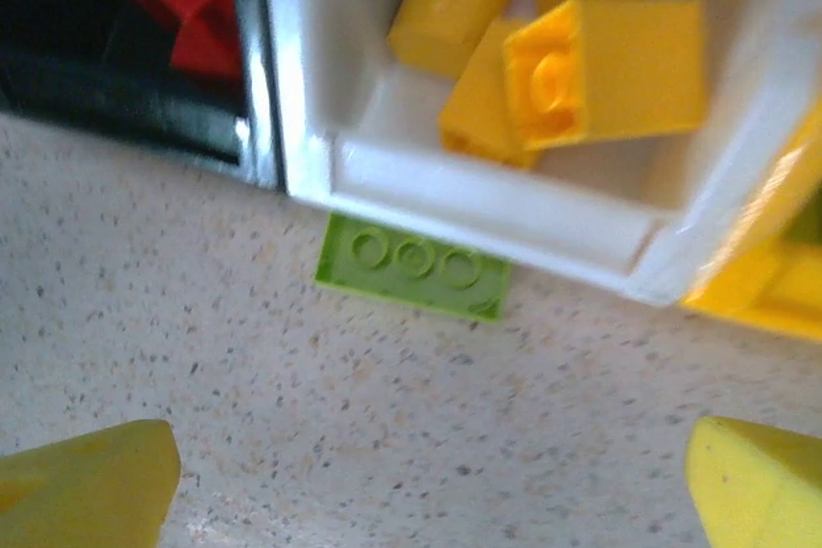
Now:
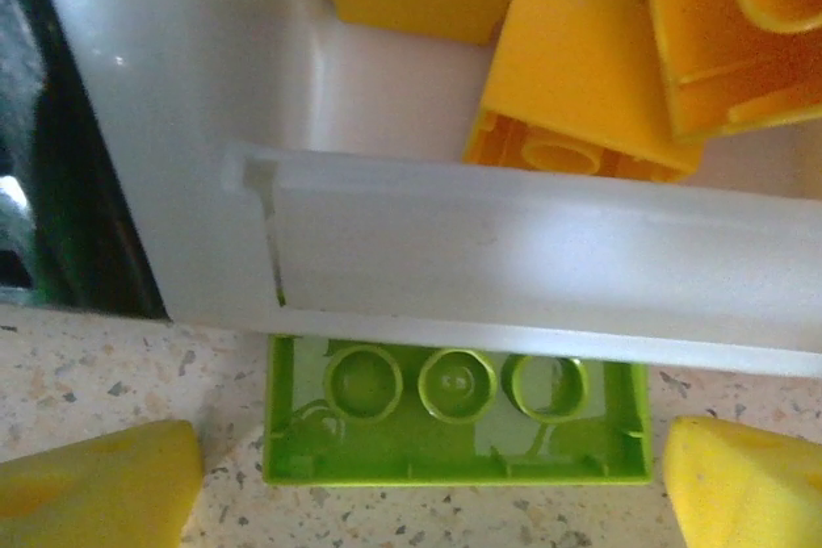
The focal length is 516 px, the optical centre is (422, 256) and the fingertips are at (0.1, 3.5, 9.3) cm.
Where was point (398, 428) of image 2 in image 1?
[381, 274]
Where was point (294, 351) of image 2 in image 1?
[339, 228]
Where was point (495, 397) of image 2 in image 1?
[435, 272]
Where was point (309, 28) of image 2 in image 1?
[379, 68]
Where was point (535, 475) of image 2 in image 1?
[443, 310]
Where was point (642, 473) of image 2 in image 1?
[495, 319]
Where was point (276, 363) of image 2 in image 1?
[329, 228]
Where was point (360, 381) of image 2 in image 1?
[367, 250]
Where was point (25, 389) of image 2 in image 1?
[213, 228]
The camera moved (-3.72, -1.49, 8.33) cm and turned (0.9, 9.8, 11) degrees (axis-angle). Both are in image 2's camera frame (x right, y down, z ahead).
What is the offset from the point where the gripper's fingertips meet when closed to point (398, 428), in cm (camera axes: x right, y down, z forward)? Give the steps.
Match in image 1: (381, 274)
Lens distortion: small
Without the rotation = (381, 274) rotated by (-0.9, -9.8, -11) degrees = (296, 299)
Shift in y = 299 - 428 = -129 px
Pixels from centre = 299 - 256 = 43 px
Depth = (focal length * move down - pixels from centre * move ahead) / shift = (516 * (-1.49) - 43 * 8.33) / (-129) = (-768.84 - 358.19) / (-129) = -1127.03 / (-129) = 8.7 cm
Right of the camera = (x - centre x) * depth / focal length = (398 - 422) * 8.7 / 516 = -0.4 cm
Down from the camera = (y - centre y) * depth / focal length = (428 - 256) * 8.7 / 516 = 2.9 cm
Offset = (right, down, depth) - fingertips = (-0.4, 2.9, 8.7) - (0.1, 3.5, 9.3) = (-0.5, -0.6, -0.6) cm
Between the fingers? yes
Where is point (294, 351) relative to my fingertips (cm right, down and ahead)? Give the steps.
Match in image 1: (339, 228)
Lens distortion: small
Without the rotation = (339, 228) rotated by (-0.9, -9.8, -11) degrees = (242, 261)
Shift in y = 261 - 351 = -90 px
Pixels from centre = 261 - 256 = 5 px
Depth = (focal length * move down - pixels from centre * move ahead) / shift = (516 * (-1.49) - 5 * 8.33) / (-90) = (-768.84 - 41.65) / (-90) = -810.49 / (-90) = 9.0 cm
Right of the camera = (x - centre x) * depth / focal length = (294 - 422) * 9.0 / 516 = -2.2 cm
Down from the camera = (y - centre y) * depth / focal length = (351 - 256) * 9.0 / 516 = 1.7 cm
Offset = (right, down, depth) - fingertips = (-2.2, 1.7, 9.0) - (0.1, 3.5, 9.3) = (-2.3, -1.8, -0.3) cm
Between the fingers? maybe
